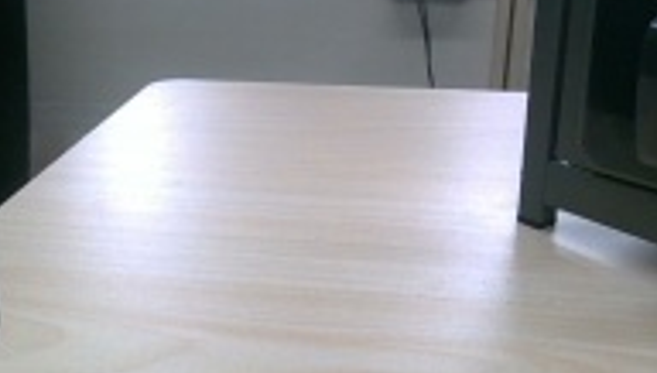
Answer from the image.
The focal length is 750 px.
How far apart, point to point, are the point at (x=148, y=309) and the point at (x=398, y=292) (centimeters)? 9.0 cm
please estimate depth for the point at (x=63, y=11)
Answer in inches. 65.0 in
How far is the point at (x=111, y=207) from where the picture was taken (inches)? 13.4 in
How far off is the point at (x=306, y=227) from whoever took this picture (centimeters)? 32.9 cm
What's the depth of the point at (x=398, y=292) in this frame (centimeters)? 27.8 cm
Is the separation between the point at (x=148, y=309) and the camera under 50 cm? yes
